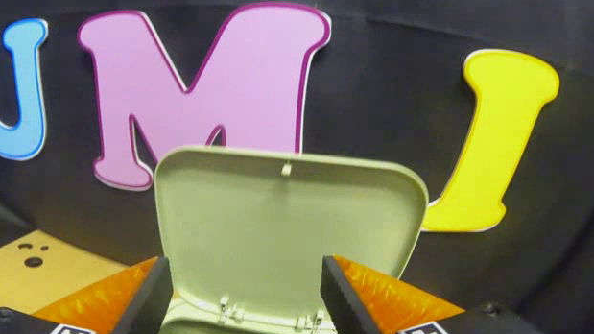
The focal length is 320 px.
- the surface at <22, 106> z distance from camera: 14.7 inches.
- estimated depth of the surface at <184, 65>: 13.3 inches.
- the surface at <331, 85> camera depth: 13.2 inches.
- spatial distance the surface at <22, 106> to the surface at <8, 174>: 10.4 inches.
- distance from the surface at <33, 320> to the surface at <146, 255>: 22.4 inches.
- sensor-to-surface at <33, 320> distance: 2.2 inches.
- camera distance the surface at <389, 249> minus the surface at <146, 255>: -13.9 inches.
